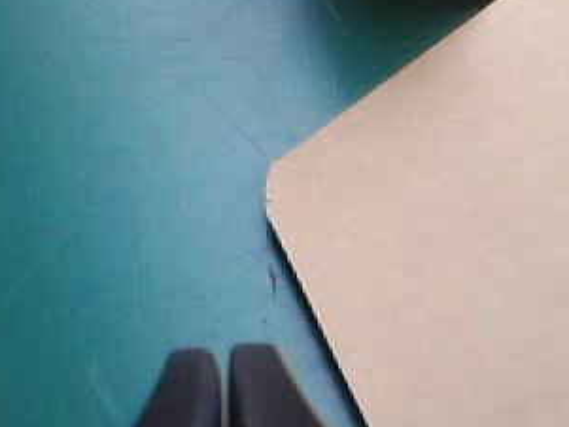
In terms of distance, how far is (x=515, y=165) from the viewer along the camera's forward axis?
28.1 cm

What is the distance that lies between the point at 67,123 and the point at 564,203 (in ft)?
0.486

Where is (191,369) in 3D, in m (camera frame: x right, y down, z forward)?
(-0.011, 0.018, 0.108)

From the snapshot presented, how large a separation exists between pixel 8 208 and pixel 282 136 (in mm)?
84

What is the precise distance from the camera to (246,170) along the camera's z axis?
0.276 metres

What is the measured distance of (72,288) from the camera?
25.6cm

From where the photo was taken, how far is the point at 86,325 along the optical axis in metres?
0.252

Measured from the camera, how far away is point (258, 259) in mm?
263

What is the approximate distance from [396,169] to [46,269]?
105mm

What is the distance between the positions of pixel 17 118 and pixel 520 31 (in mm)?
161

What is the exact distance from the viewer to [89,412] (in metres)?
0.241

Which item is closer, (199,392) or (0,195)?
(199,392)

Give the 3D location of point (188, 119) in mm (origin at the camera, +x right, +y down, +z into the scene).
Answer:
(-29, -29, 283)

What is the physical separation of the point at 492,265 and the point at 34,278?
0.417 ft

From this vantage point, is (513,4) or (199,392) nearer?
(199,392)

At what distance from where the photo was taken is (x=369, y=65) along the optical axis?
0.296 meters

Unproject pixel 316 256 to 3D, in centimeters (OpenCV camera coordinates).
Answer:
(0.9, 1.2, 26.5)

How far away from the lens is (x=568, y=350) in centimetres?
25.6

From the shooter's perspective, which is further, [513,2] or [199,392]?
[513,2]

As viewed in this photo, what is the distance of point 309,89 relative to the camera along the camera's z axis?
29.0cm
